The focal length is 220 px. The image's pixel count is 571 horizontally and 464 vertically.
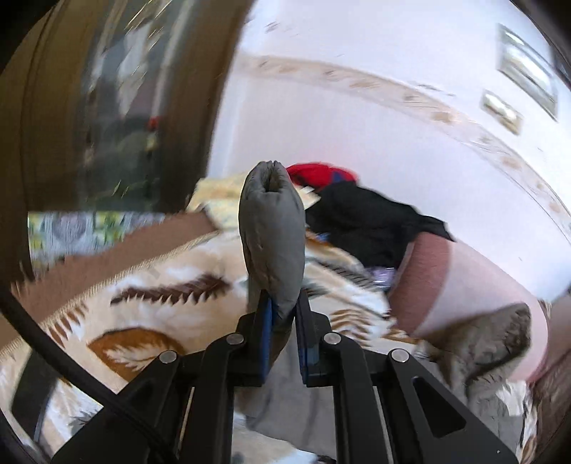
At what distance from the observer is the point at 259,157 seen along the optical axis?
2.819ft

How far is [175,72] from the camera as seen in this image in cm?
53.5

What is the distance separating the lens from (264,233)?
0.10m

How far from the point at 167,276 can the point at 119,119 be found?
0.57m

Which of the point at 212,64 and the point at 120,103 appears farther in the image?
the point at 212,64

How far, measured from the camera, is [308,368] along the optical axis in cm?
6.4

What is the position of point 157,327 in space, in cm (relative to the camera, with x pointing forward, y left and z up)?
(27.4, 19.2, -13.4)

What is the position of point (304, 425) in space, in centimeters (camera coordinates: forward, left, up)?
(18.3, -2.4, -21.2)

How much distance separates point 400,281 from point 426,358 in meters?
0.21

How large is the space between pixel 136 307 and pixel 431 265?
629 mm

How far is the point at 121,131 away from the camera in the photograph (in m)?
0.51

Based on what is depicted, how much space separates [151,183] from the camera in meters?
0.71

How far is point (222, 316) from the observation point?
1.123 feet

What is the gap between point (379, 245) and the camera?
54.4cm

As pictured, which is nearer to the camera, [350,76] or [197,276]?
[197,276]

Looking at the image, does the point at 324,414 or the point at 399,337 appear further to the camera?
the point at 399,337

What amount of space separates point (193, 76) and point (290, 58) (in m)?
0.38

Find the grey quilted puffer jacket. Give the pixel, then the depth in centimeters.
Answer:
(273, 228), 9.7 centimeters
